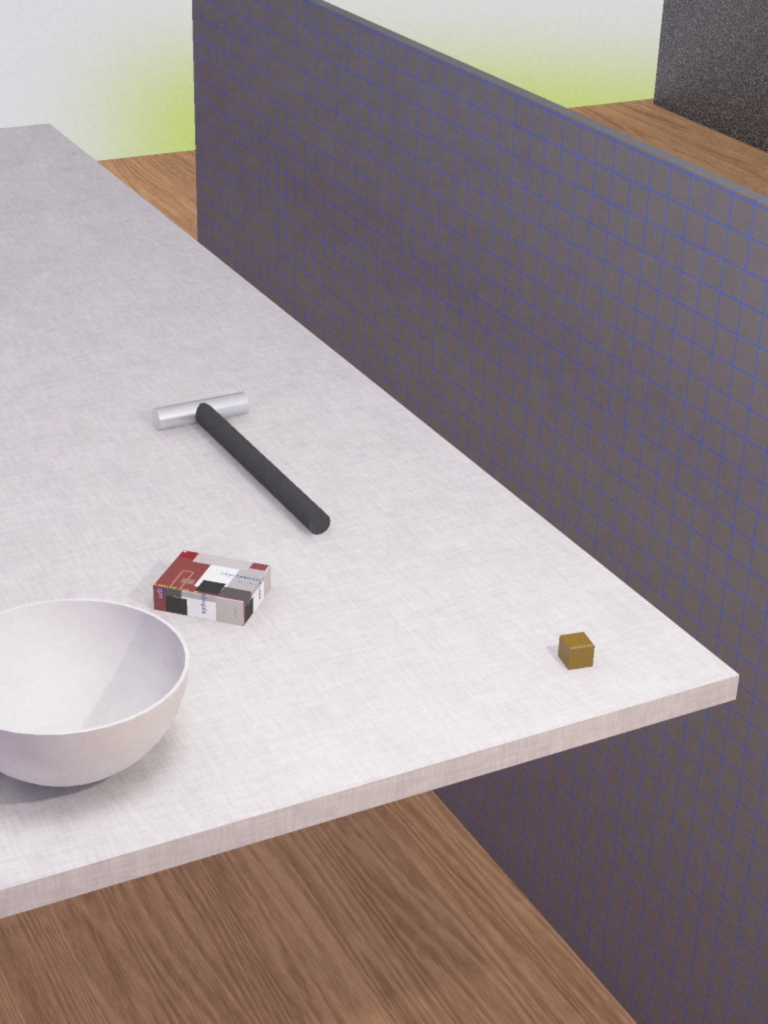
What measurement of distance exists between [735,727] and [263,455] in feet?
2.183

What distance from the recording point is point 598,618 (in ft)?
5.306

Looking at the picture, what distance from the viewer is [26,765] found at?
4.270ft

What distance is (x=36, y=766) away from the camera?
4.268 feet

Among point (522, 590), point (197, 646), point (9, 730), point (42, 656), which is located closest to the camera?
point (9, 730)

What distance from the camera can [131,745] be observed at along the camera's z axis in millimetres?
1317

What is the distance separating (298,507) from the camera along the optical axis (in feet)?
5.760

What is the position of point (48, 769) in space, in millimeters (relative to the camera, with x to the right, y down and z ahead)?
(-255, 195, 1304)

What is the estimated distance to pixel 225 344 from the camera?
2.191 m

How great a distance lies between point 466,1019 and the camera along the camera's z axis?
2.400 metres

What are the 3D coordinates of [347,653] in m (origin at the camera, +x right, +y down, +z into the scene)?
(-0.033, 0.128, 1.551)

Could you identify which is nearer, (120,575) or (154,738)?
(154,738)

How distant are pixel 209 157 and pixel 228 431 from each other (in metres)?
1.429

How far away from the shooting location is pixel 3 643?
56.56 inches

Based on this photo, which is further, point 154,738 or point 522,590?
point 522,590

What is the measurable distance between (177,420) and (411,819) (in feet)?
3.520

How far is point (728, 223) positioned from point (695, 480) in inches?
12.41

